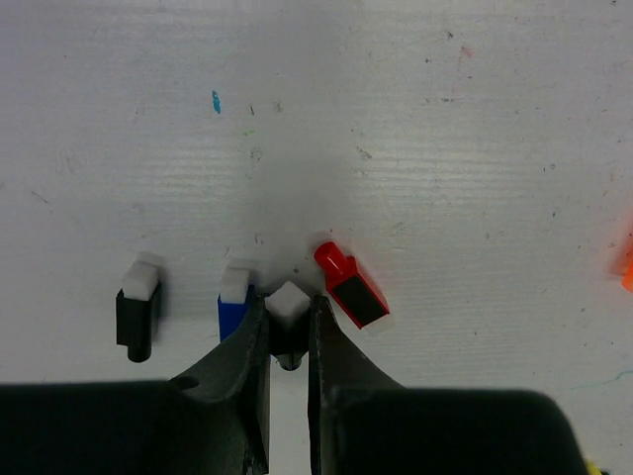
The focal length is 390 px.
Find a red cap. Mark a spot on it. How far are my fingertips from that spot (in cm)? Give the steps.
Where the fingertips would meet: at (301, 304), depth ≈ 14.8 cm
Red cap: at (330, 257), depth ≈ 13.4 cm
Forward = object depth - fingertip depth = 13.4 - 14.8 = -1.4 cm
Right of the fingertips ≈ 1.1 cm
Down from the fingertips ≈ -1.8 cm
Total distance = √(forward² + right² + down²) = √((-1.4)² + 1.1² + (-1.8)²) = 2.5 cm
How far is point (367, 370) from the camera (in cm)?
8.5
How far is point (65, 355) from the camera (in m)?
0.159
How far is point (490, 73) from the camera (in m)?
0.112
